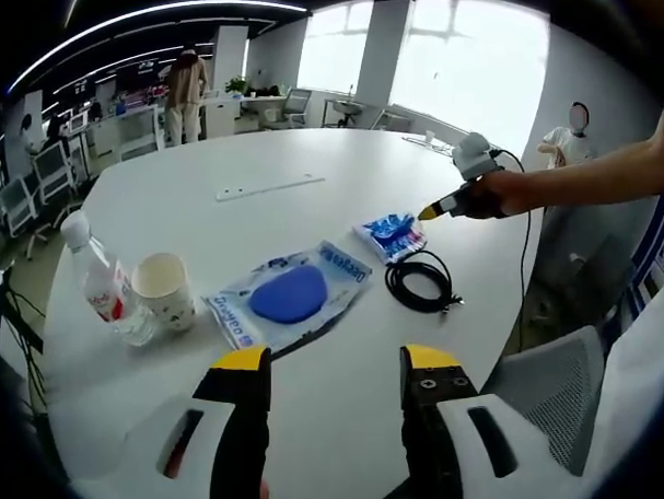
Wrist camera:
how far away is the spot at (332,181) from the camera in this shot
Report lengths in cm. Round it. Digits only.
=> 61
Which is more close to camera, the spot at (205,322) or the spot at (293,136)?
=> spot at (205,322)
Depth to the spot at (158,376), please. Report lengths in cm. Round it. Digits only.
=> 18
